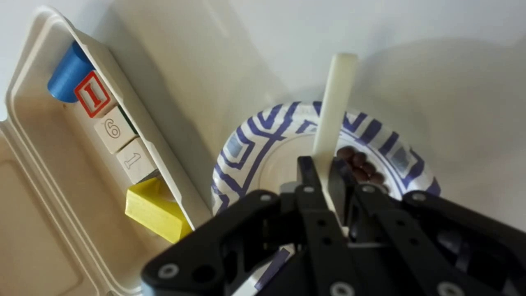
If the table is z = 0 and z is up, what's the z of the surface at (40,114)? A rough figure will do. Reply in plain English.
It's 2 cm up.

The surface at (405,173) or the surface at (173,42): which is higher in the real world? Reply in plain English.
It's the surface at (405,173).

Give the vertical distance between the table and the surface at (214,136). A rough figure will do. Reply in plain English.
Its height is 0 cm.

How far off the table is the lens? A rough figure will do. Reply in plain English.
It's 20 cm up.

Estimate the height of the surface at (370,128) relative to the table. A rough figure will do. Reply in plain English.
It's 3 cm up.

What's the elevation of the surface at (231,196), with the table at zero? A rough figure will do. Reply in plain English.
It's 4 cm up.

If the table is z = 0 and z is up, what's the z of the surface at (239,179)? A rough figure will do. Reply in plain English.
Its height is 3 cm.

